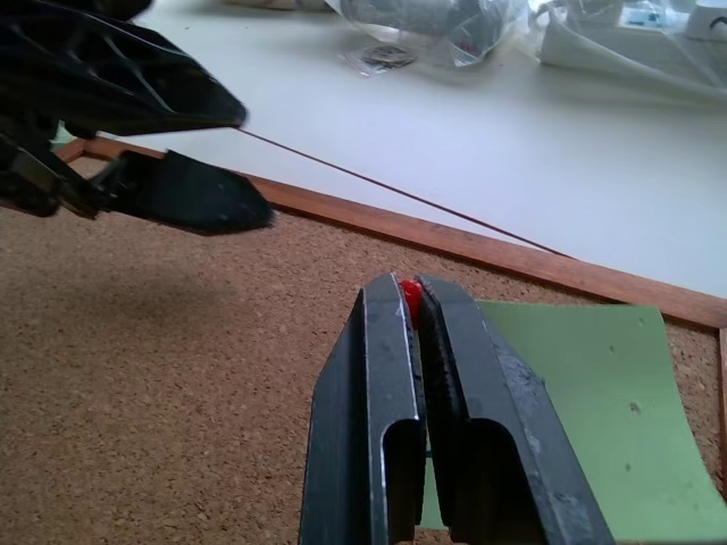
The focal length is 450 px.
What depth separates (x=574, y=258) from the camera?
0.21 m

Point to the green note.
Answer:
(568, 387)

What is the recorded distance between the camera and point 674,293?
7.08 inches

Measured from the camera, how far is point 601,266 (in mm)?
193

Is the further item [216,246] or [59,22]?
[216,246]

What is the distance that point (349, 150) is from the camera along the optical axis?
287mm

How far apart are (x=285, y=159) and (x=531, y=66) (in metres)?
0.23

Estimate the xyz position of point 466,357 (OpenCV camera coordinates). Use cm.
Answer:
(1.7, 1.3, 6.8)

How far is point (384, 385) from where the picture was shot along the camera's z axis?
0.06 metres

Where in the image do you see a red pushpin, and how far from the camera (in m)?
(409, 290), 0.088 m

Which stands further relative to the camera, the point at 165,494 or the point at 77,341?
the point at 77,341

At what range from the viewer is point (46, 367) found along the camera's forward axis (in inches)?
6.84

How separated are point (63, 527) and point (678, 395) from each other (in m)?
0.20

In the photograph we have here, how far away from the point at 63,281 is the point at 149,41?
5.62 inches

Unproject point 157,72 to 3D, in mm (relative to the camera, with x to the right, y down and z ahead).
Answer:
(-53, -53, 117)

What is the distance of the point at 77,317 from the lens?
19.1cm

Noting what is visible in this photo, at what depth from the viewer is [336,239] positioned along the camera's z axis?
219 millimetres

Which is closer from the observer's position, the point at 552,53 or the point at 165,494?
the point at 165,494

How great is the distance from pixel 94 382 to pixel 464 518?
155mm
